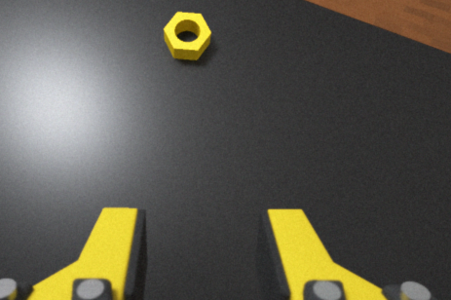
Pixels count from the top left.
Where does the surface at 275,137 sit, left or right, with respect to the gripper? Right.
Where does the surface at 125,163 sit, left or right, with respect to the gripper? Left.
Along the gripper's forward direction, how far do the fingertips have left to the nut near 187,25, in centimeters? 26.9 cm.
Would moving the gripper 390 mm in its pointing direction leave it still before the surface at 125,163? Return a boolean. false
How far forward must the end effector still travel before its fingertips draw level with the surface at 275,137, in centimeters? 21.3 cm forward.
